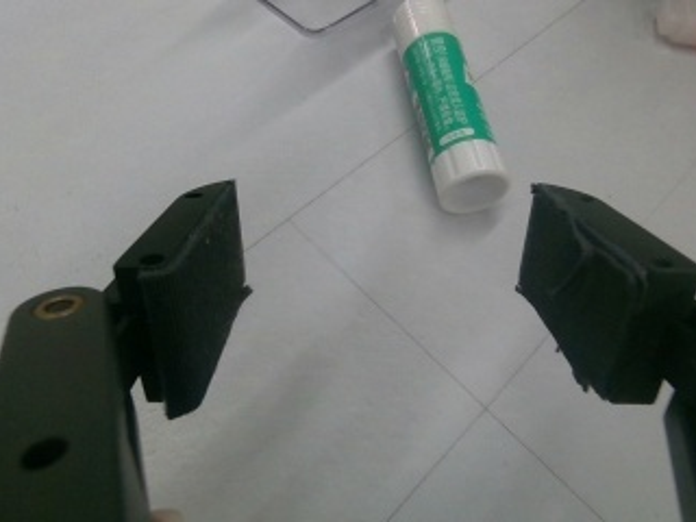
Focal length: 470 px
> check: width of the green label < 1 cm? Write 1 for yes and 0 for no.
0
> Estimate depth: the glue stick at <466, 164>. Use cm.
15.9 cm
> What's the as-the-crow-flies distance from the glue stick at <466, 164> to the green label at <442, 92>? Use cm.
3.4 cm
